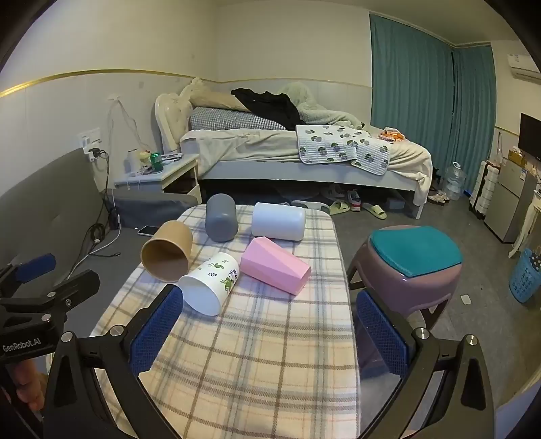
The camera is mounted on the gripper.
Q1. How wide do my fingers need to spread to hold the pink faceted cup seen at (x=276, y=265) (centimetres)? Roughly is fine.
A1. I'd say 6 cm.

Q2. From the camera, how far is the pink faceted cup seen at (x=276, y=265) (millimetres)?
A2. The depth is 301 mm.

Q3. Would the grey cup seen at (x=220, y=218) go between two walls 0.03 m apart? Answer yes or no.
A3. No.

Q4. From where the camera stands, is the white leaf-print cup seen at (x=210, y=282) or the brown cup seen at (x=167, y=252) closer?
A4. The white leaf-print cup is closer.

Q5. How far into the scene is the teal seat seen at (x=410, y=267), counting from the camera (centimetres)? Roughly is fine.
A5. Depth: 41 cm.

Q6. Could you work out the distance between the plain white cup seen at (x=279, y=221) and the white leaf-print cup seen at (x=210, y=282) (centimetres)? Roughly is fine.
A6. About 20 cm, straight-line.

